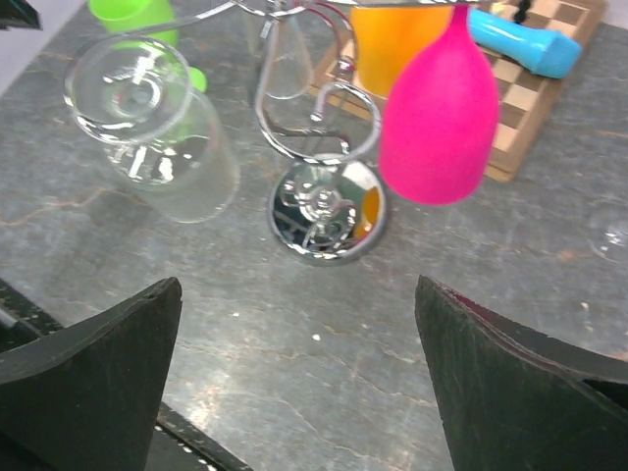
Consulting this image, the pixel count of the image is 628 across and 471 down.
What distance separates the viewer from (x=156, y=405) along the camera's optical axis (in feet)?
0.405

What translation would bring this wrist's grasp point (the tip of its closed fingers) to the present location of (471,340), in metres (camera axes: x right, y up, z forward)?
(0.043, -0.007, -0.048)

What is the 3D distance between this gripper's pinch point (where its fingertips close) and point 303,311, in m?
0.344

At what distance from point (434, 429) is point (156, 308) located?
1.283ft

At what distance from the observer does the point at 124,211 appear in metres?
0.559

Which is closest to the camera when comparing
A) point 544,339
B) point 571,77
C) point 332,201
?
point 544,339

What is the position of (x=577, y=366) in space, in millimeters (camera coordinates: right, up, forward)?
(45, -22, 73)

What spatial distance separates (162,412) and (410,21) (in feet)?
1.494

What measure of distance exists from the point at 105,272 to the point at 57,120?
273 mm

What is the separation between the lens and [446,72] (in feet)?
0.821

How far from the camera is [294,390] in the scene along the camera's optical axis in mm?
457

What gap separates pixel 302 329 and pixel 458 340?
381mm

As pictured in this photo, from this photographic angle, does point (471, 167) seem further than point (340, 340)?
No

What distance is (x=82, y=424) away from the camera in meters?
0.081

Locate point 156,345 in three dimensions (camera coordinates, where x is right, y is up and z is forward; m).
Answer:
(-0.046, -0.033, 0.123)

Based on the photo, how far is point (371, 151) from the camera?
0.546 meters

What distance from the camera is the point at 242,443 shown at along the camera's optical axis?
44.4 centimetres

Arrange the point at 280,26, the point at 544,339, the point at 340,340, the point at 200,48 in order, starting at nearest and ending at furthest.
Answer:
1. the point at 544,339
2. the point at 280,26
3. the point at 340,340
4. the point at 200,48

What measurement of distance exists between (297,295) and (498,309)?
0.221m

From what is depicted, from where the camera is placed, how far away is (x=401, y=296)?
0.480m

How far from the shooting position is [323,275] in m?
0.498

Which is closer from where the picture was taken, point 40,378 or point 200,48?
point 40,378

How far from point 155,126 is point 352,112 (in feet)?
1.349

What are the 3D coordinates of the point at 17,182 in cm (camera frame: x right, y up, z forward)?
(-43.2, 7.8, 59.8)

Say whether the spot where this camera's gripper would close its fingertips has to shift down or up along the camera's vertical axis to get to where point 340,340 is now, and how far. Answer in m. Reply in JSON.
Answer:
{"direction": "down", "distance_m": 0.099}

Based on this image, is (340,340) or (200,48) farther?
(200,48)

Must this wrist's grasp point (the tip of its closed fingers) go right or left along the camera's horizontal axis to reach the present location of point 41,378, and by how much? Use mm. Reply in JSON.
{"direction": "left", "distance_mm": 39}
